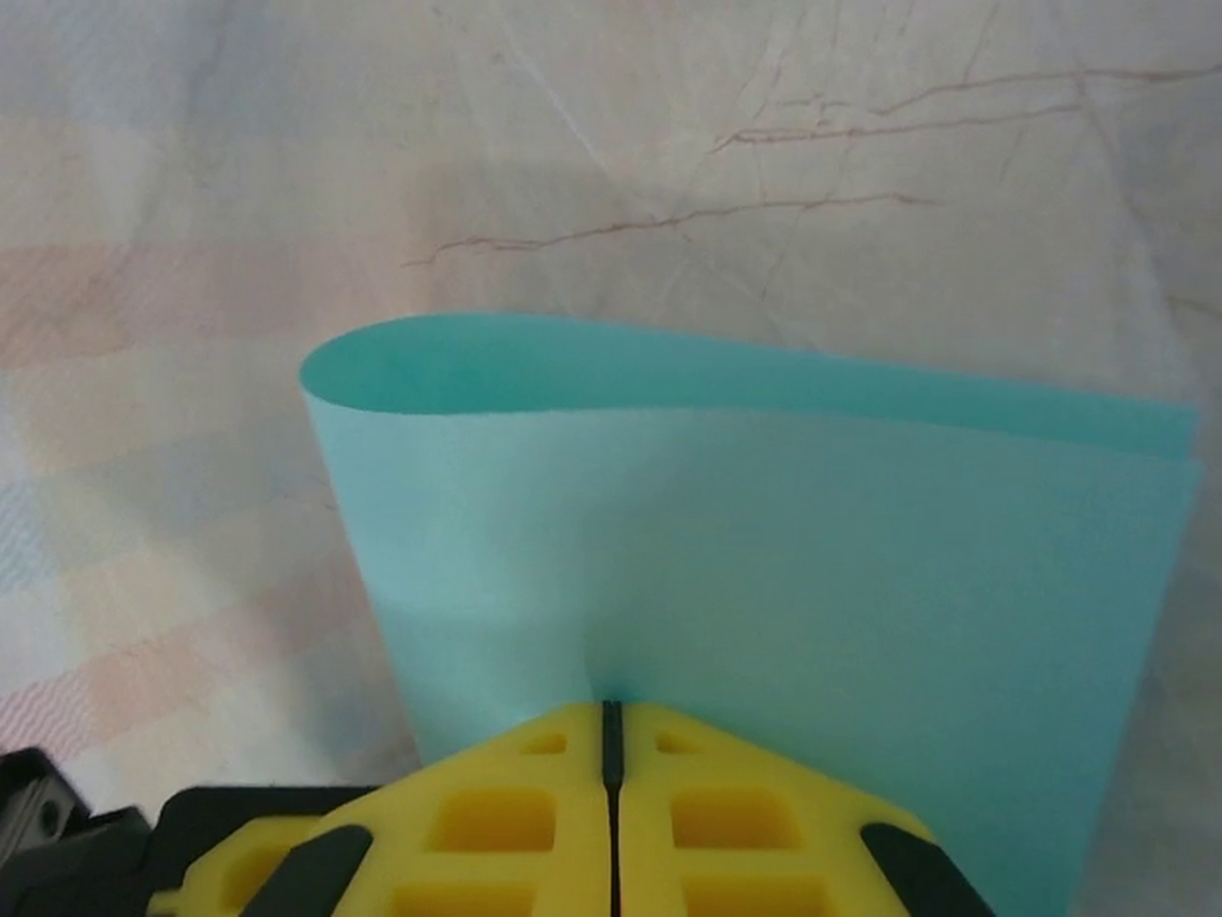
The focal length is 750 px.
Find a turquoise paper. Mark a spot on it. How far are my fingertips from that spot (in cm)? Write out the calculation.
Where the fingertips would meet: pixel (613, 744), depth ≈ 9.3 cm
Turquoise paper: pixel (888, 572), depth ≈ 6.7 cm
Forward = object depth - fingertip depth = 6.7 - 9.3 = -2.6 cm
Right of the fingertips ≈ 2.4 cm
Down from the fingertips ≈ -2.5 cm
Straight-line distance = √(forward² + right² + down²) = √((-2.6)² + 2.4² + (-2.5)²) = 4.3 cm
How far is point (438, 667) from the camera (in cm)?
10.6
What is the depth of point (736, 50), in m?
0.070
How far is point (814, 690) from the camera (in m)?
0.075
